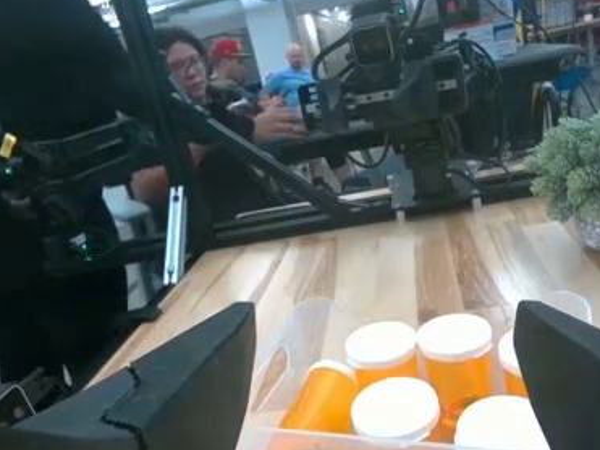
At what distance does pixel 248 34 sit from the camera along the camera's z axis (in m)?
4.596

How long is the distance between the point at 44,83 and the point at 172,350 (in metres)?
0.930

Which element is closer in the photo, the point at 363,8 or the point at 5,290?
the point at 363,8

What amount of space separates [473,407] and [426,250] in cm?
38.6

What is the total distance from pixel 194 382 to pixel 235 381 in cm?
1.8

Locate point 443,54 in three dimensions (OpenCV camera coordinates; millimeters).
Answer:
(153, -180, 544)

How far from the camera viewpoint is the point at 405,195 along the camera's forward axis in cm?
75.7

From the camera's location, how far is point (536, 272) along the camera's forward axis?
501 millimetres

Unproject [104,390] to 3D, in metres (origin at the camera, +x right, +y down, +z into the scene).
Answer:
(-0.025, 0.021, 0.069)

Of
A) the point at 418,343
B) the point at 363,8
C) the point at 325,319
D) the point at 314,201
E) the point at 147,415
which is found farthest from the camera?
the point at 314,201

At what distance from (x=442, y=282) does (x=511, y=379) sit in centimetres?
23.6

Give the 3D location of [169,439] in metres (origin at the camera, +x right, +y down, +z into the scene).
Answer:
(-0.016, 0.027, 0.066)

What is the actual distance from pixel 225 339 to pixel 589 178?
18.41 inches

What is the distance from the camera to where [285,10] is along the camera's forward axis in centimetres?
454.2

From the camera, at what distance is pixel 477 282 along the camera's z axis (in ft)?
1.681

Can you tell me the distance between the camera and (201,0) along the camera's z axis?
177.54 inches

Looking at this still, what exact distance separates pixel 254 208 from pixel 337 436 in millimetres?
698

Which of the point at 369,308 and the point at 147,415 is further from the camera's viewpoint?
the point at 369,308

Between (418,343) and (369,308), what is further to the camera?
(369,308)

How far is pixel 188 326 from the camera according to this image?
0.589 meters

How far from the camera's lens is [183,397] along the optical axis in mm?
70

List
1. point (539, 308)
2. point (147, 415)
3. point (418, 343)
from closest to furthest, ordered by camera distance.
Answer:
1. point (147, 415)
2. point (539, 308)
3. point (418, 343)

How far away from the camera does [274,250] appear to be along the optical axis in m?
0.765
